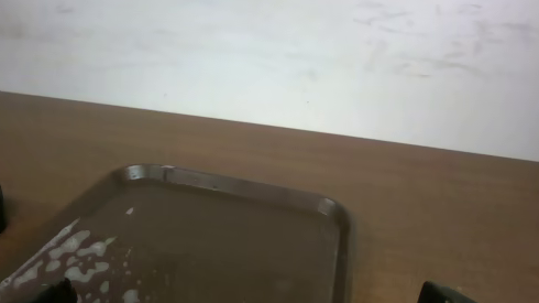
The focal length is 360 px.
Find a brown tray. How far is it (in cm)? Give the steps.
Pixel: (201, 257)
Edge pixels: (25, 263), (349, 266)
Span in pixels = sqrt((349 - 25)^2 + (266 - 263)^2) = 324 px
Physical span ≈ 29.4 cm
Depth = focal length * physical span / span in pixels = 360 * 29.4 / 324 = 32.7 cm
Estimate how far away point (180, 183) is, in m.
0.448
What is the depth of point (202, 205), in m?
0.409
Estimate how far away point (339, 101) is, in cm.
58.8
